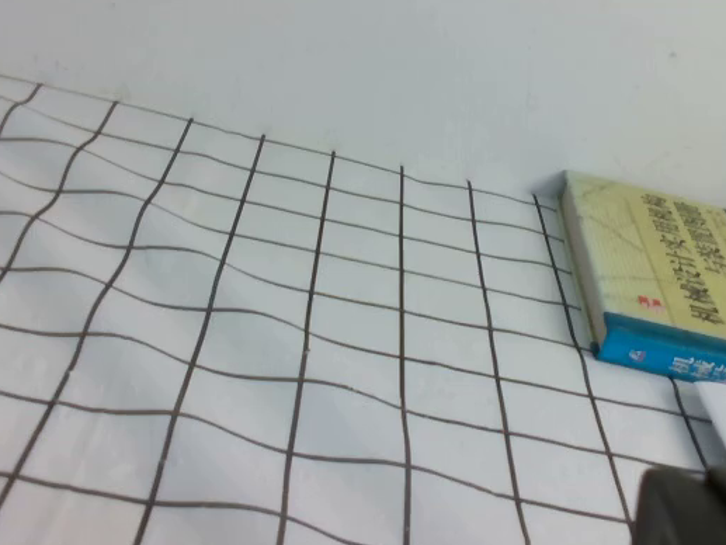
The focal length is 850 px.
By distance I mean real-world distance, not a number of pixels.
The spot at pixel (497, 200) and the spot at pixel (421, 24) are 122 mm apart.
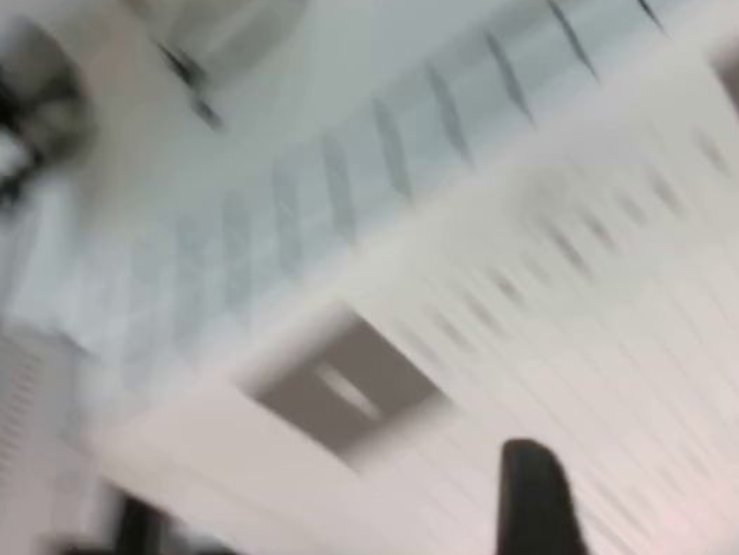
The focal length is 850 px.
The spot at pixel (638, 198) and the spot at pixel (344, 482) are 189 mm apart.
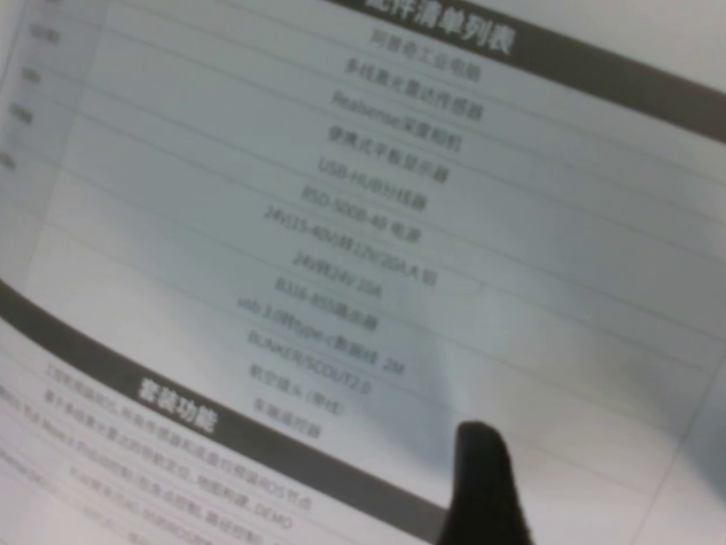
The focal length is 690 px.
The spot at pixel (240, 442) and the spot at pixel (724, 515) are 91 mm apart.
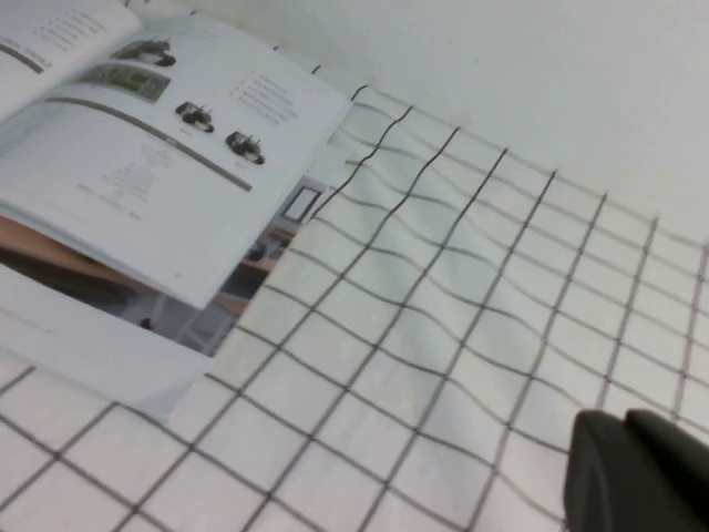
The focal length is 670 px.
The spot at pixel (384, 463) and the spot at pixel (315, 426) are 42 mm apart.
